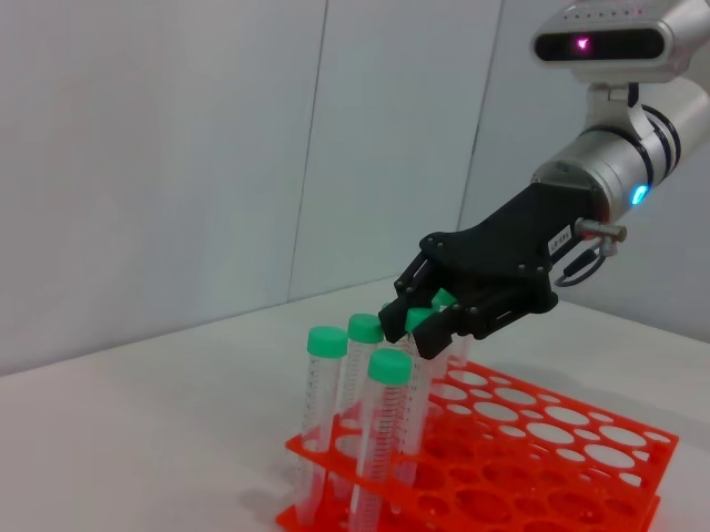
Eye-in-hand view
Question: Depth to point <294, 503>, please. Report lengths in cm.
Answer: about 39.4 cm

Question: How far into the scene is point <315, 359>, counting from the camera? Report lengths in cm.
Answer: about 36.6 cm

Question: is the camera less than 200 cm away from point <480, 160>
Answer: yes

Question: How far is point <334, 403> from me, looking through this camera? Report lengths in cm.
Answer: about 37.8 cm

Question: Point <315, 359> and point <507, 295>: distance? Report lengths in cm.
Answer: about 10.9 cm

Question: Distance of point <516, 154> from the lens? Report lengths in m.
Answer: about 0.952 m

